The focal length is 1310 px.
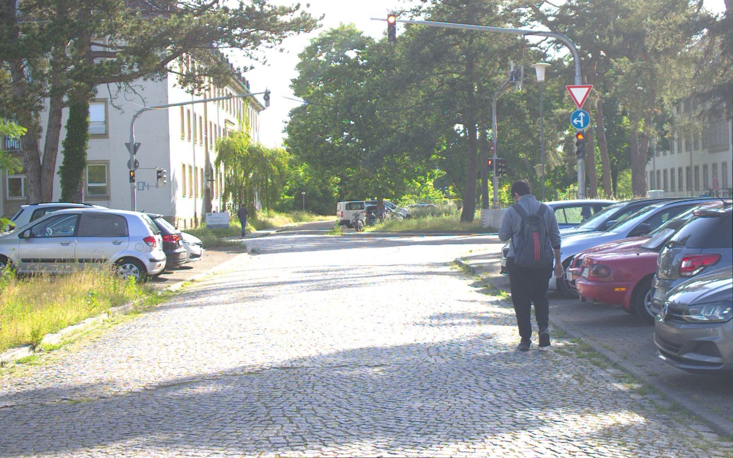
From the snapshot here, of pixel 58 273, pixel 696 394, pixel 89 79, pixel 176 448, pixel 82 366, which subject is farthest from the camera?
pixel 89 79

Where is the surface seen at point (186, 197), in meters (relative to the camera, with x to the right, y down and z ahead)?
(-10.14, -1.55, 74.66)

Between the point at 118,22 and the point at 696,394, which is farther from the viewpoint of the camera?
the point at 118,22

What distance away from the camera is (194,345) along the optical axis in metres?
14.2

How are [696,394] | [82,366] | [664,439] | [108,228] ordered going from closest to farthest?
[664,439], [696,394], [82,366], [108,228]

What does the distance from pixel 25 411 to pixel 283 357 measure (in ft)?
10.7

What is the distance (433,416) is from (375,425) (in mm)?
494

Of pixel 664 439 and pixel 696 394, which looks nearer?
pixel 664 439

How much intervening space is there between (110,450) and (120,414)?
145cm

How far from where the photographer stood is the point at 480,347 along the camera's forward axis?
44.7ft

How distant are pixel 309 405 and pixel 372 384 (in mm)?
1161

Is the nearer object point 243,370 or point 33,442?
point 33,442

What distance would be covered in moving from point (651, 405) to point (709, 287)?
1114mm

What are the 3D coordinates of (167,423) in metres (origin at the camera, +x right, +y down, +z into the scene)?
(-1.36, 1.37, 9.04)

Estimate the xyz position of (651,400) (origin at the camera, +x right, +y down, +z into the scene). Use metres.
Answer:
(2.26, 1.38, 10.30)

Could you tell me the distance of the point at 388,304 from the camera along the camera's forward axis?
19.2 meters

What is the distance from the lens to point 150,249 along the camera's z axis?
24.7m

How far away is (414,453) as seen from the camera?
7871mm

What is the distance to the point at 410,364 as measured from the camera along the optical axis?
1224 centimetres

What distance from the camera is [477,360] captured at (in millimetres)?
12619

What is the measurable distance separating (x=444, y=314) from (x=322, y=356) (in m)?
5.03

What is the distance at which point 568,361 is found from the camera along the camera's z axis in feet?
42.1

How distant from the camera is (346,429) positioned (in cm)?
866
